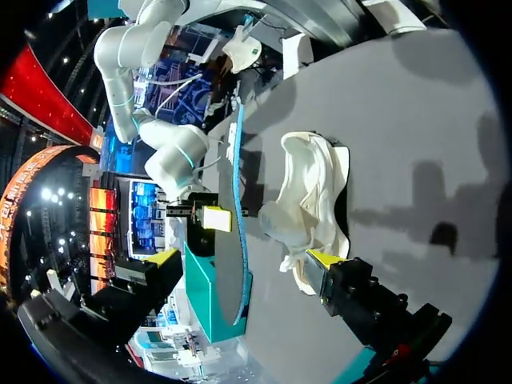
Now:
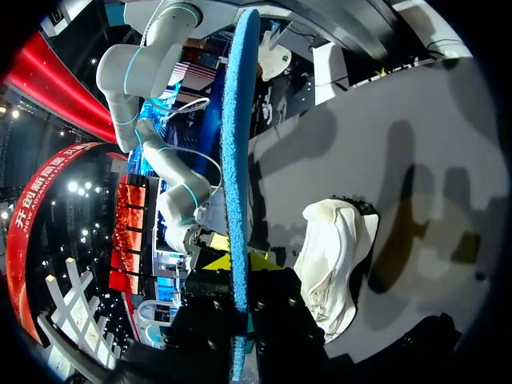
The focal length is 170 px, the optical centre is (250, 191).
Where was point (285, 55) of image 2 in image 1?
[255, 48]
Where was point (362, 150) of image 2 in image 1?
[326, 104]
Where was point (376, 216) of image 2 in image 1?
[346, 148]
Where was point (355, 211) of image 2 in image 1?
[326, 141]
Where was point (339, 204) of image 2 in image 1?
[311, 133]
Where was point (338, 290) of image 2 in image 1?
[327, 210]
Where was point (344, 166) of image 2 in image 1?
[312, 119]
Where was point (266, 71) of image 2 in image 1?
[236, 64]
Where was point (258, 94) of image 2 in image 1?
[227, 90]
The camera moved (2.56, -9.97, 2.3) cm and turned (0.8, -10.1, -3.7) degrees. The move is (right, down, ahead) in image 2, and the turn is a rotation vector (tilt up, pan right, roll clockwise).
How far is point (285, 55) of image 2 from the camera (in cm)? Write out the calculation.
Same point in image 1: (255, 48)
Lens distortion: too large to triangulate
Depth ≈ 141.3 cm
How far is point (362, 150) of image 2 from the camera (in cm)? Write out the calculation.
Same point in image 1: (326, 104)
Lens distortion: too large to triangulate
Depth ≈ 25.3 cm
